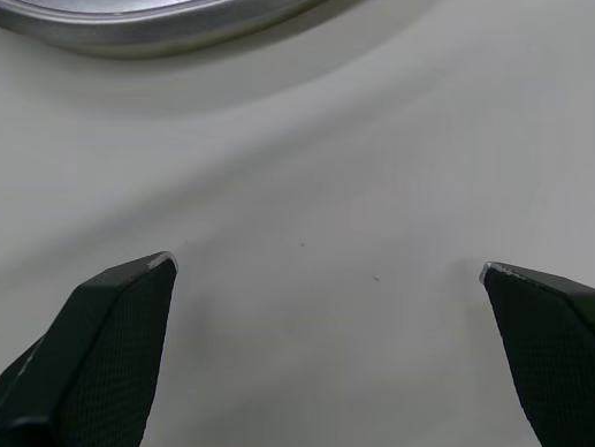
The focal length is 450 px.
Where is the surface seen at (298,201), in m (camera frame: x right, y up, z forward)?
(0.000, 0.005, 0.112)

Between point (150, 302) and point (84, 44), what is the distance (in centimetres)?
7.1

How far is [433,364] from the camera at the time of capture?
0.100 meters

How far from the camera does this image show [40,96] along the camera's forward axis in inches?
4.44

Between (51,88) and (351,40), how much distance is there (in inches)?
3.06

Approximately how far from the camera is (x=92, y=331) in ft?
0.208

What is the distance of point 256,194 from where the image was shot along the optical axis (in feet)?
0.369

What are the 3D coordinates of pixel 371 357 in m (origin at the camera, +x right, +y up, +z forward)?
(0.017, -0.031, 0.102)

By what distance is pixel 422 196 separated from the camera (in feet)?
0.369

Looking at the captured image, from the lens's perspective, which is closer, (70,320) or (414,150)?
(70,320)

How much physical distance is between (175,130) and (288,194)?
0.033 meters

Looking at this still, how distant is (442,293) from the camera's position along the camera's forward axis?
4.15 inches

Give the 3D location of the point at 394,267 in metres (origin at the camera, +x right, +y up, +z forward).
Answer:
(0.023, -0.011, 0.108)

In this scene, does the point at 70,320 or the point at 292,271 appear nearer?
the point at 70,320

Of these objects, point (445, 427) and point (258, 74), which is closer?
point (445, 427)

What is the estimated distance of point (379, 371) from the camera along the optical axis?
10.1 centimetres

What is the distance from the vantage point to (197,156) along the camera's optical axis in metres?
0.114

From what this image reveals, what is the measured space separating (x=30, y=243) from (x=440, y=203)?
10.1 cm

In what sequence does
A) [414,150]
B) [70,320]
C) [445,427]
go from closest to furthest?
[70,320]
[445,427]
[414,150]

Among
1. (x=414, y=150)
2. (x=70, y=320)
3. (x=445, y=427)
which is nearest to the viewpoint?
(x=70, y=320)

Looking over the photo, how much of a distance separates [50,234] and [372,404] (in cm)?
8.6

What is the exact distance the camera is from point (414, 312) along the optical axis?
0.105m
